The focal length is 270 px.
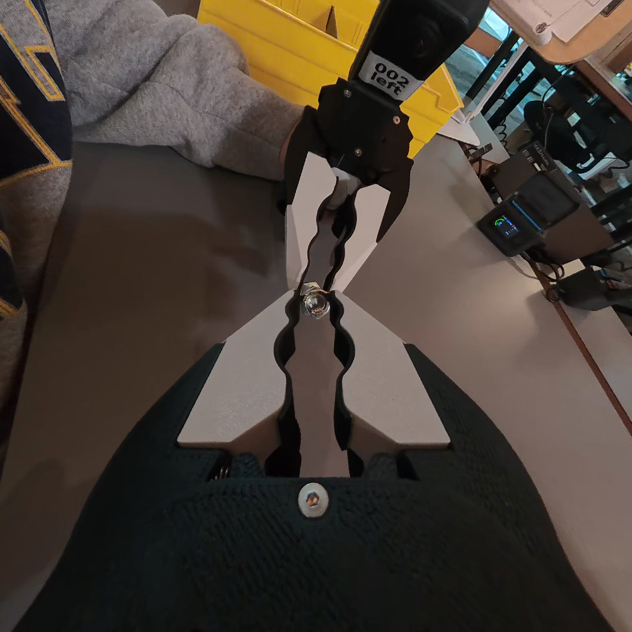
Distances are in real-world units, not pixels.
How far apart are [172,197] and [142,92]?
7.8cm

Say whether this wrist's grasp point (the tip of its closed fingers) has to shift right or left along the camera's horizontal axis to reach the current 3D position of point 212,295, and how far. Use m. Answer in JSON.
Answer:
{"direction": "left", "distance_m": 0.083}

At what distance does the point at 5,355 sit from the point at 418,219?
0.41m

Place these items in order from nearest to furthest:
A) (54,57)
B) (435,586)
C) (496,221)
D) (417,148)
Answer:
(435,586) → (54,57) → (417,148) → (496,221)

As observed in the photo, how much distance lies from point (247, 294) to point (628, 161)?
2.00m

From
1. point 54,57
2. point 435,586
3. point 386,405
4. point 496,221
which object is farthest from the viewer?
point 496,221

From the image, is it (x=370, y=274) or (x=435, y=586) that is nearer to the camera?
(x=435, y=586)

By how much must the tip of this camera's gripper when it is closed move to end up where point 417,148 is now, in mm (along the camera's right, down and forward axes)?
(138, -215, 207)

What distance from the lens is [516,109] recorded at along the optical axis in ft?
9.60

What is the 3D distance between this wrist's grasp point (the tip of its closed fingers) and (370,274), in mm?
150

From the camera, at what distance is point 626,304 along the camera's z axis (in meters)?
0.36

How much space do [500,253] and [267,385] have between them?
458 millimetres

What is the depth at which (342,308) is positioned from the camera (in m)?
0.12

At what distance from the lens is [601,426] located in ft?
1.04

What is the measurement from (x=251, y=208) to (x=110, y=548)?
267 mm

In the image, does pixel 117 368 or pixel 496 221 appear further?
pixel 496 221

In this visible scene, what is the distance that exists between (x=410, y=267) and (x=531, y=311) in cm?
20.0

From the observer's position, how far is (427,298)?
11.95 inches

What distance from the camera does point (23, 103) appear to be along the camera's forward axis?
0.532 ft

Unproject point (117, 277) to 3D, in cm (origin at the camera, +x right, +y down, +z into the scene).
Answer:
(-14.4, -2.8, 19.3)

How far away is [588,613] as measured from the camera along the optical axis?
0.04 m

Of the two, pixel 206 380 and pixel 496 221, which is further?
pixel 496 221

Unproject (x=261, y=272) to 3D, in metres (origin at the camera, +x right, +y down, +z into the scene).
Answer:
(-0.049, -0.039, 0.239)

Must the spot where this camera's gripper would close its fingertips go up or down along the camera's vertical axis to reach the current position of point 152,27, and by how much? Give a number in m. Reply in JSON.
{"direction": "up", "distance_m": 0.212}

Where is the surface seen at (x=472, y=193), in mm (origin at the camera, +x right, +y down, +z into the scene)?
(270, -213, 459)

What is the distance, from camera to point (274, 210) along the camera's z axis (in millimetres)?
277

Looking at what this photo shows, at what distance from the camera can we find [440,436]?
6.5 centimetres
